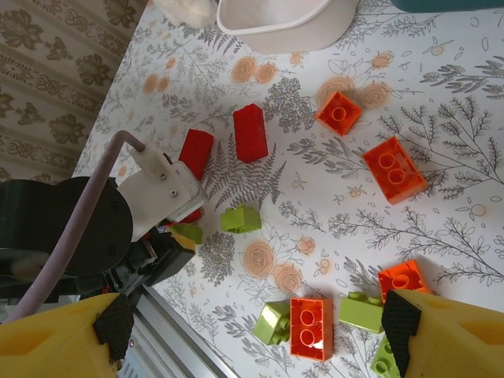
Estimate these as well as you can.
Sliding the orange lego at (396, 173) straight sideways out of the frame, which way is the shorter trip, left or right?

Right

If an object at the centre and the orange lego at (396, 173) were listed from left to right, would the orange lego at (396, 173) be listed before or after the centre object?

After

